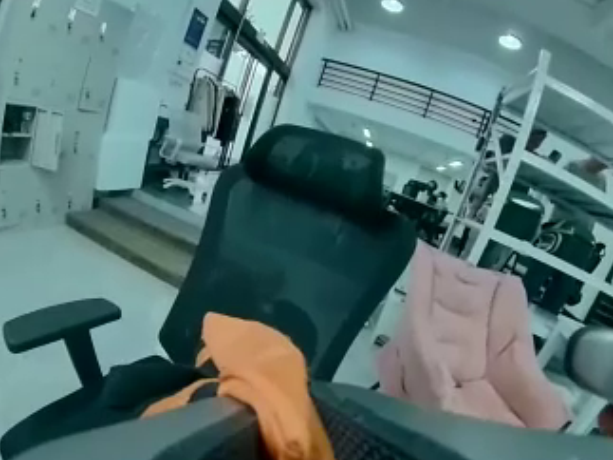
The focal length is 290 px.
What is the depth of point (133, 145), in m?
2.393
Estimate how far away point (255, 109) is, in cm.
508.1
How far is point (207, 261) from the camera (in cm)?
70.2
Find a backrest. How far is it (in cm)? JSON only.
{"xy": [300, 249], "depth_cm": 66.8}
